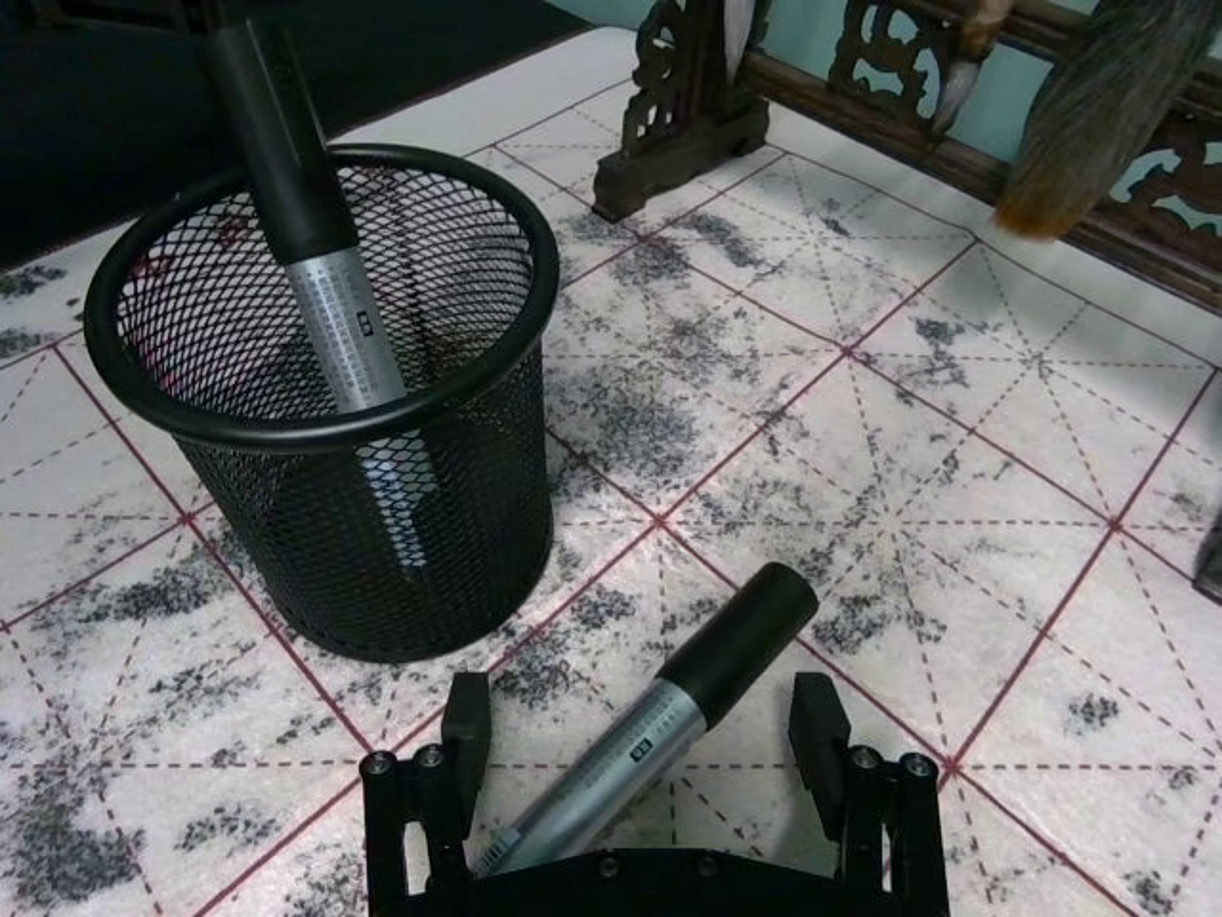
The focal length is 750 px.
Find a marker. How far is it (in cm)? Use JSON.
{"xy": [667, 719], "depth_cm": 17.6}
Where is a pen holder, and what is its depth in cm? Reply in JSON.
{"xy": [361, 495], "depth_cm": 14.3}
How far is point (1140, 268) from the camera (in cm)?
22.2
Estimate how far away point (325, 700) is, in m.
0.191
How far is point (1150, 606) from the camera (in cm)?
21.2
